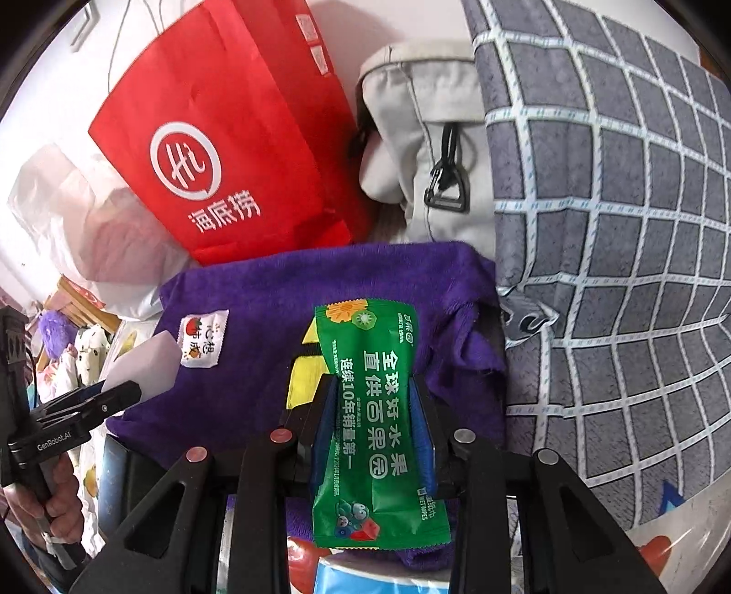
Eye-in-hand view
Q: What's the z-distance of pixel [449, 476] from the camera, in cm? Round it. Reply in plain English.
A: Pixel [449, 476] appears at a camera distance of 7cm.
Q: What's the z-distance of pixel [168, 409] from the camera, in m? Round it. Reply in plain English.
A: The camera is separated from pixel [168, 409] by 0.22m.
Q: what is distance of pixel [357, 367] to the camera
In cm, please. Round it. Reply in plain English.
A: From the viewpoint of this photo, pixel [357, 367] is 12cm away.
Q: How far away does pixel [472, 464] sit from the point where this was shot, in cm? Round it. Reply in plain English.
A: From the lens, pixel [472, 464] is about 6cm away.
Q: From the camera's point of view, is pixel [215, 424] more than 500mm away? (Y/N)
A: N.
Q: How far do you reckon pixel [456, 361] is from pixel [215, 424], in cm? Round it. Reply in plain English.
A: The distance of pixel [456, 361] from pixel [215, 424] is about 20cm.
